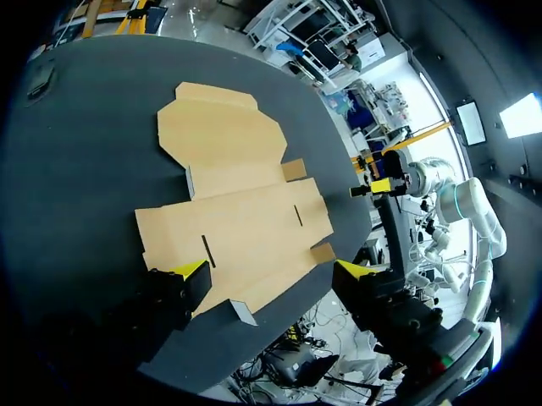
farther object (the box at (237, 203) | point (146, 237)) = the box at (237, 203)
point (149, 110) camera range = 19.9 centimeters
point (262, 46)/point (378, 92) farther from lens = point (378, 92)
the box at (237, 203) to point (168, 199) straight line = 10.3 centimeters
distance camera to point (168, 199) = 19.5 centimeters
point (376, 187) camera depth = 31.0 centimeters
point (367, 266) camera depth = 151.9 centimeters
